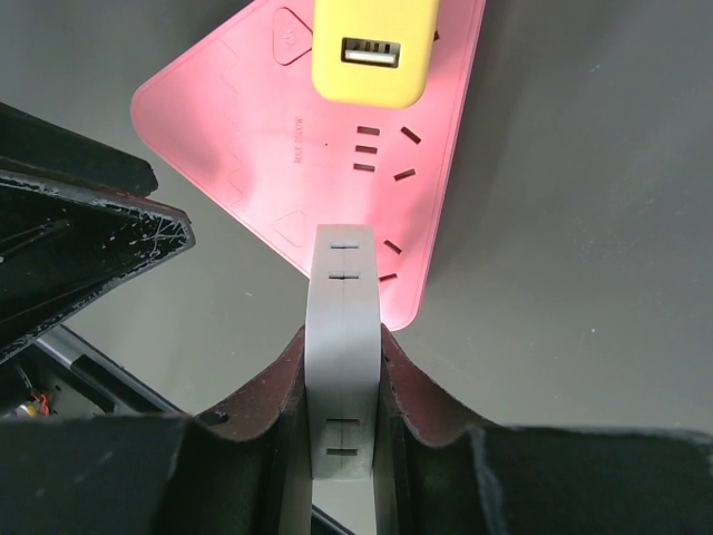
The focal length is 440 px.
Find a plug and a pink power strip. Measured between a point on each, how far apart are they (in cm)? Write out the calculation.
Plug: at (372, 45), depth ≈ 9.3 cm
Pink power strip: at (291, 161), depth ≈ 15.7 cm
Difference across the image ≈ 2.8 cm
Depth difference = 15.7 - 9.3 = 6.4 cm
Total distance = sqrt(difference across the image^2 + depth difference^2) = sqrt(2.8^2 + 6.4^2) = 7.0 cm
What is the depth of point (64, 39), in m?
0.213
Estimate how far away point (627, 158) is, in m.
0.151
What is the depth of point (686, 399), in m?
0.183
